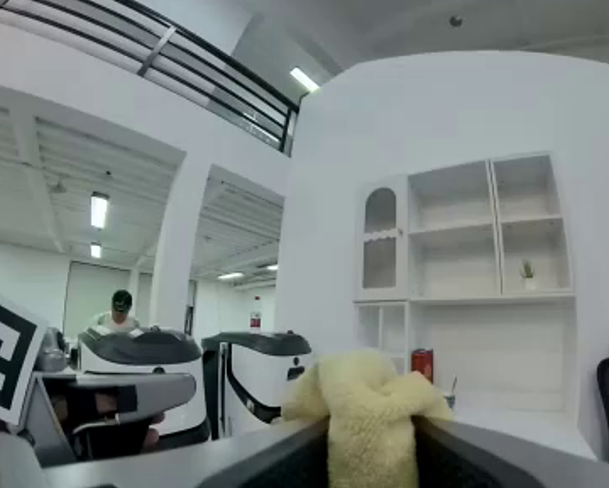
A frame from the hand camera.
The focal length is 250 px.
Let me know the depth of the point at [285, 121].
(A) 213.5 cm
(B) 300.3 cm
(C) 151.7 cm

(B) 300.3 cm

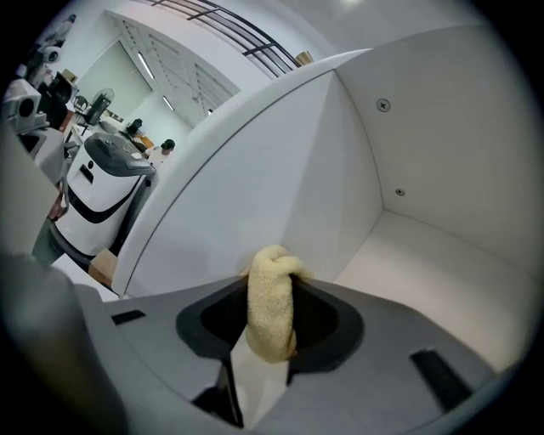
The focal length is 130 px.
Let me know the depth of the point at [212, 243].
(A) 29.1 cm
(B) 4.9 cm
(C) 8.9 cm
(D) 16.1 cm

(C) 8.9 cm

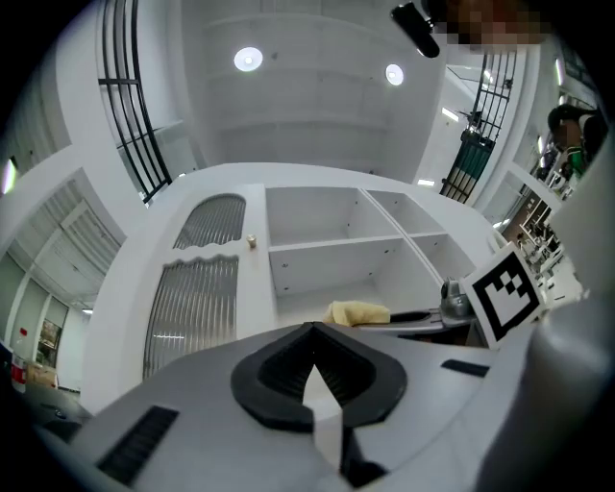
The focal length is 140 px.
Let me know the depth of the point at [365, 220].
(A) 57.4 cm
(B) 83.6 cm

(A) 57.4 cm

